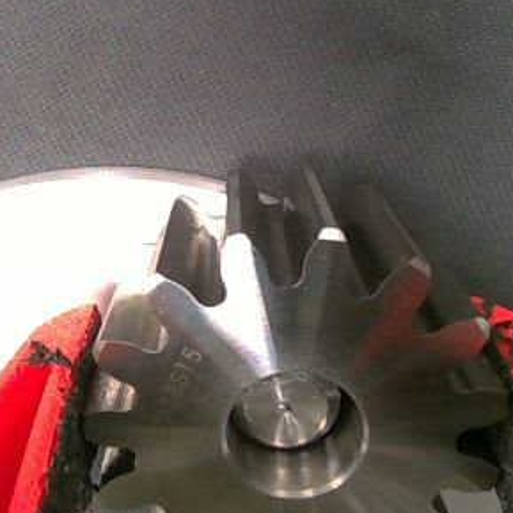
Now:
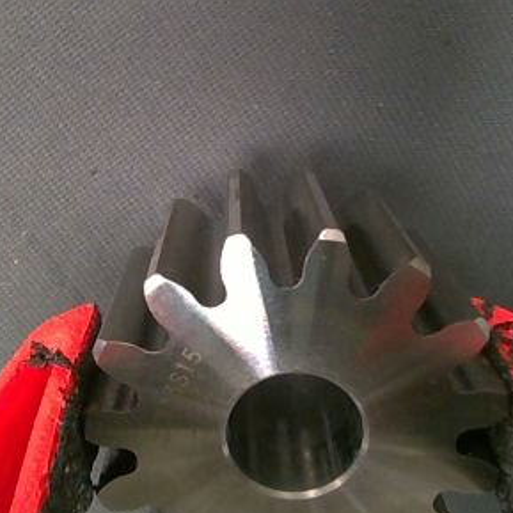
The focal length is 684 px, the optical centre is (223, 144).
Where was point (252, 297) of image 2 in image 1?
moved
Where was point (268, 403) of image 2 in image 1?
moved
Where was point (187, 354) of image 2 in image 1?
moved
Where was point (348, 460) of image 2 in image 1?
moved
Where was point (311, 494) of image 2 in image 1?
moved
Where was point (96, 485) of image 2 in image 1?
on the gripper
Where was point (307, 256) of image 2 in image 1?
on the gripper
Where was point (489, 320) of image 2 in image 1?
on the gripper
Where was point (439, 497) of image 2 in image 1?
on the gripper
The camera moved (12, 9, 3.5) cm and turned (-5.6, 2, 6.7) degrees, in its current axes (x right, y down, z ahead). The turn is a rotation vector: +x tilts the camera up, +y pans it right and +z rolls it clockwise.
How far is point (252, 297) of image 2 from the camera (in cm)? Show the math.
Same point in image 1: it moved, so can't triangulate
Depth ≈ 7.4 cm
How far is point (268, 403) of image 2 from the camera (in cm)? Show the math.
Same point in image 1: it moved, so can't triangulate
Depth ≈ 8.1 cm
